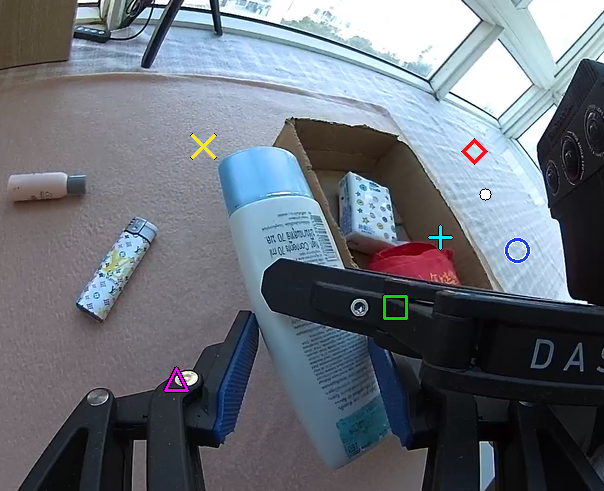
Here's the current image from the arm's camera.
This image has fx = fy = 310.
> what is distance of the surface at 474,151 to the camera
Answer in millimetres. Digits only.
744
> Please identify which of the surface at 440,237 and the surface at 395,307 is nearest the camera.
surface at 395,307
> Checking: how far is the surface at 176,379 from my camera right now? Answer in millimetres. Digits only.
76
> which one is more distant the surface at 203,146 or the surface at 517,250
surface at 517,250
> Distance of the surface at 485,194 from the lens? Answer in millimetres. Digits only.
595
